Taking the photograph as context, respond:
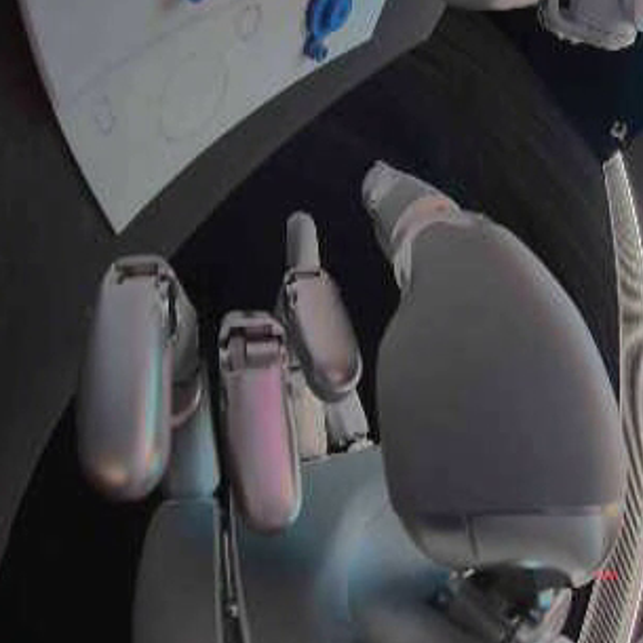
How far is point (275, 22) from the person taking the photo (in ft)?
0.61

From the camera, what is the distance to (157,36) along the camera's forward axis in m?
0.12

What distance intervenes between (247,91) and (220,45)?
0.07 metres

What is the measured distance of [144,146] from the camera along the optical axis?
0.553 ft

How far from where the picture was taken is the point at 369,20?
0.30 m

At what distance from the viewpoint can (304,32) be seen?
0.22m

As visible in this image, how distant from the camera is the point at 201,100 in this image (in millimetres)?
187

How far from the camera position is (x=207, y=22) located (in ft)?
0.45

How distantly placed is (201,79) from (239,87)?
0.05 meters

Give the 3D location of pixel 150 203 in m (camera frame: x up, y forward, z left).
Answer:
(0.079, 0.223, 0.156)

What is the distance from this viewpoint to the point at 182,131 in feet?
0.63

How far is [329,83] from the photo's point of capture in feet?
1.20

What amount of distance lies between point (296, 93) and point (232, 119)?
0.391 feet

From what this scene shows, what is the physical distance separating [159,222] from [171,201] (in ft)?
0.07

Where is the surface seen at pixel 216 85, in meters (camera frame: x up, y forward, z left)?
(0.146, 0.189, 0.091)

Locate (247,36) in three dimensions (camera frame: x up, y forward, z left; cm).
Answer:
(17.5, 17.6, 6.7)
